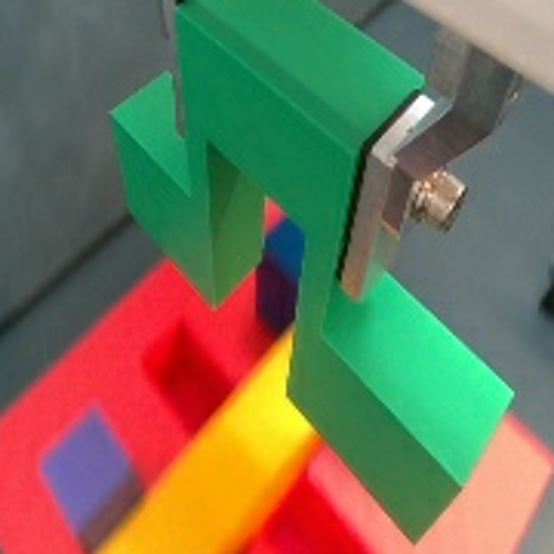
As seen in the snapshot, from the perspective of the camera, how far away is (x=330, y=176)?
119 millimetres

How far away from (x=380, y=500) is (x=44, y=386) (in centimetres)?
19.8

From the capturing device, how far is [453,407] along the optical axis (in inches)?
5.69

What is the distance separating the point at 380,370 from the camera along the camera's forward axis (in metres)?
0.15

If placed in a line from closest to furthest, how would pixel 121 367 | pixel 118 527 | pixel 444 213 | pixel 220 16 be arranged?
pixel 444 213
pixel 220 16
pixel 118 527
pixel 121 367

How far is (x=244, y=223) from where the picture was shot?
0.19m

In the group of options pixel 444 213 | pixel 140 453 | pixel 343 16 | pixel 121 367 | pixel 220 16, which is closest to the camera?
pixel 444 213

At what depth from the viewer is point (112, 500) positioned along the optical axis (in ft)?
0.65

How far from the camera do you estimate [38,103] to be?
1.150 feet

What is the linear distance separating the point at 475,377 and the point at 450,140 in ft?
0.23

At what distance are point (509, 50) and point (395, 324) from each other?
97mm

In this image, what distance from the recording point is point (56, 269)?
36.4 centimetres

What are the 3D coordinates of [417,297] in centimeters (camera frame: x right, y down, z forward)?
(10.7, 1.2, 37.8)

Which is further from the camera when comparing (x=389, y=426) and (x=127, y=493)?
(x=127, y=493)

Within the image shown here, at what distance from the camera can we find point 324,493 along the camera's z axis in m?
0.25

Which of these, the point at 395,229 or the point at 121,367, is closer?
the point at 395,229

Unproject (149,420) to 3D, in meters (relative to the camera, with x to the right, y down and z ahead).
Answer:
(-0.072, 0.060, 0.266)

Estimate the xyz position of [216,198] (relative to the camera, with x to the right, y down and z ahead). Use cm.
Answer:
(-2.2, -2.1, 17.3)

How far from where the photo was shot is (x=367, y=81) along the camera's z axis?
122 millimetres

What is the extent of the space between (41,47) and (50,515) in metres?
0.26

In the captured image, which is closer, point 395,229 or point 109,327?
point 395,229

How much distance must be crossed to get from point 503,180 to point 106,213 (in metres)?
0.34

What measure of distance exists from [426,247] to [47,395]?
0.29m
